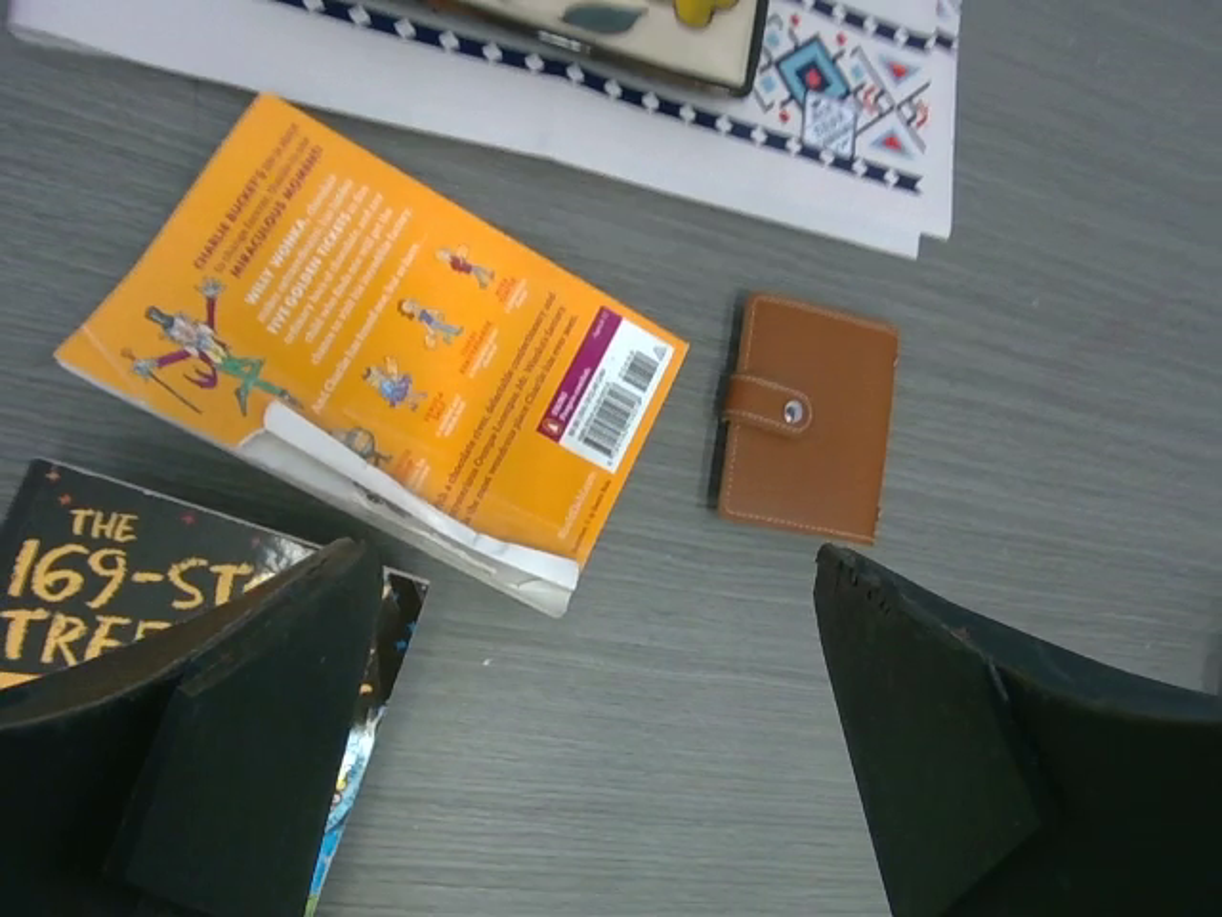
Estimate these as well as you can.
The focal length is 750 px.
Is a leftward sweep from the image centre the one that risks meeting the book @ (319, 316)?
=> yes
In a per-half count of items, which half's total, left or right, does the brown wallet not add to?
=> left
